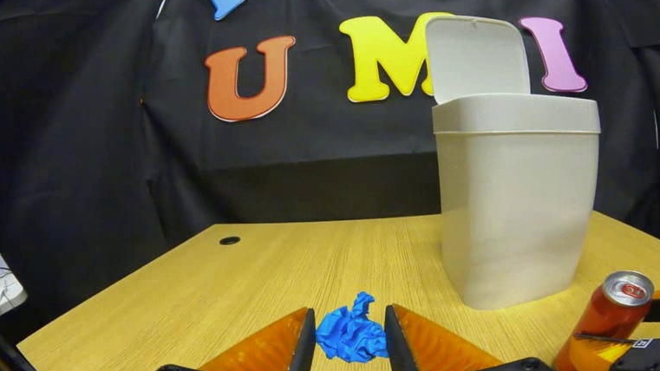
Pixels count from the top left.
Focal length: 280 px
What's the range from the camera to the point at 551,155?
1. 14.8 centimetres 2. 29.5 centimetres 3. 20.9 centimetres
3. 20.9 centimetres
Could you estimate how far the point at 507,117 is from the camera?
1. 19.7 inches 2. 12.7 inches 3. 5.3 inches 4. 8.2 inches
4. 8.2 inches
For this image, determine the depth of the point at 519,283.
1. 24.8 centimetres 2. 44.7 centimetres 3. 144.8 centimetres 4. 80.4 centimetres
1. 24.8 centimetres
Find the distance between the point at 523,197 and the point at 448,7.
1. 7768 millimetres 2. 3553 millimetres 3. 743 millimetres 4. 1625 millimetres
3. 743 millimetres
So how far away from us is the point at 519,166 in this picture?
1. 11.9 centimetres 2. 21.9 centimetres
2. 21.9 centimetres
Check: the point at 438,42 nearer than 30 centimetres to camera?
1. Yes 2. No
2. No
